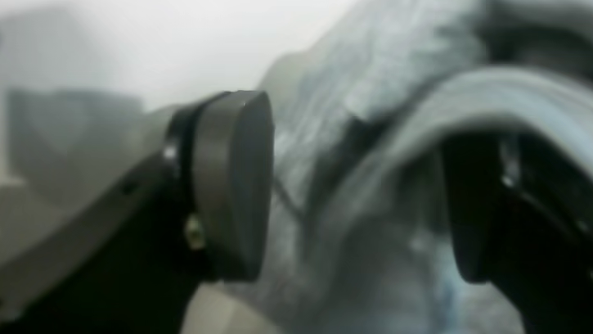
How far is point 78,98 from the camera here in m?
0.166

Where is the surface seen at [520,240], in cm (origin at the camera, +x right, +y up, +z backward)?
(3.9, -1.3, -7.4)

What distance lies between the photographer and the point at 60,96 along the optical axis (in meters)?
0.166

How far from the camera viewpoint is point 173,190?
0.086 meters

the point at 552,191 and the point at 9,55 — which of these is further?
the point at 9,55

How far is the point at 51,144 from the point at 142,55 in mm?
42

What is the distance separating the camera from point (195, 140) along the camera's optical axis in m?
0.087

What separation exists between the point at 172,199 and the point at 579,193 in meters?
0.070

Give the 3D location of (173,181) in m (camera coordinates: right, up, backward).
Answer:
(-0.021, -0.002, -0.086)

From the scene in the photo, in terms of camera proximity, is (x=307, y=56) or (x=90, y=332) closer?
(x=90, y=332)

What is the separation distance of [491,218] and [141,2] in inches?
5.43

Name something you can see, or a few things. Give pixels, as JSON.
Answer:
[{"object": "T-shirt", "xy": [529, 101]}]

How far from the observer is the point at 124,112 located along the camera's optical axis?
0.167m

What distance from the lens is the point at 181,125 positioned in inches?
3.54

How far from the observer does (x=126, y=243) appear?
0.074 meters

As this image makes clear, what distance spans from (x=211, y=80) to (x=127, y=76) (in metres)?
0.027

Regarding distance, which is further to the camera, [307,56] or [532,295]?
[307,56]

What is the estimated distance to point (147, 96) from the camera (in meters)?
0.167
